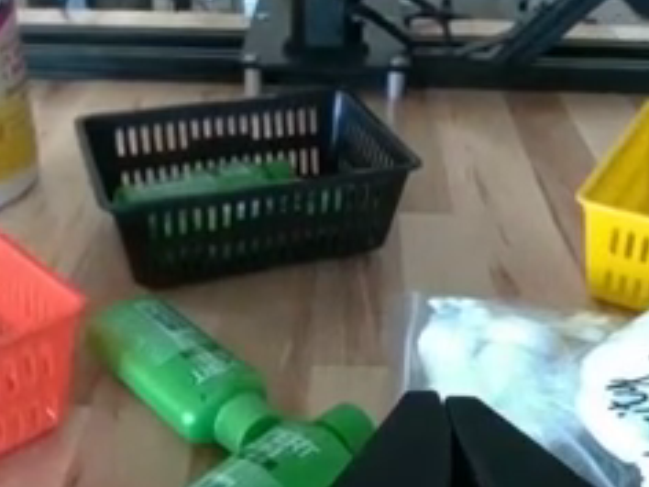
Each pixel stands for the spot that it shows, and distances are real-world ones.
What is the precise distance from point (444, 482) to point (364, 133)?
43.0 centimetres

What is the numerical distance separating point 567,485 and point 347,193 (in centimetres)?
37.1

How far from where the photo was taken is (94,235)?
49.3 centimetres

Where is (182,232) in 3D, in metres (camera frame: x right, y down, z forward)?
(-0.067, -0.005, 0.429)

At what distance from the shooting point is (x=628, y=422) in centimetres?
28.6

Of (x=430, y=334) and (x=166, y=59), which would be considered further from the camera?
(x=166, y=59)

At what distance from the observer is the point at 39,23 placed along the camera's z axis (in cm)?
76.5

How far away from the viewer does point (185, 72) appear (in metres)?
0.704

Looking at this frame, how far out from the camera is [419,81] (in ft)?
2.298

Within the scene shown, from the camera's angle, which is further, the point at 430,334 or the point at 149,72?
the point at 149,72

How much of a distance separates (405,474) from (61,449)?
0.290 m

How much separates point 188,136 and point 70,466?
0.229 m

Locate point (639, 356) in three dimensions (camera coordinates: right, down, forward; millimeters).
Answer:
(110, 39, 304)

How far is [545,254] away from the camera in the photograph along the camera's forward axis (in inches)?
18.90

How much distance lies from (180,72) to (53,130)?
0.123 m

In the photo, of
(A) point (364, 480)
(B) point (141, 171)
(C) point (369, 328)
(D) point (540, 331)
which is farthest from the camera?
(B) point (141, 171)

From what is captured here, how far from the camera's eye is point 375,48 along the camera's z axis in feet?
2.298

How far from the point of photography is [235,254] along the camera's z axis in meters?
0.447

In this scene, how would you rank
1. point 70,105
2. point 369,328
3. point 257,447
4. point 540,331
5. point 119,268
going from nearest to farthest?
1. point 257,447
2. point 540,331
3. point 369,328
4. point 119,268
5. point 70,105

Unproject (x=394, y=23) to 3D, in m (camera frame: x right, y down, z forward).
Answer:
(0.059, -0.182, 0.750)

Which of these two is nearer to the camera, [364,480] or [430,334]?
[364,480]

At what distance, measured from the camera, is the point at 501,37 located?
0.704 m

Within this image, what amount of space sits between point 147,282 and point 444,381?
0.162m
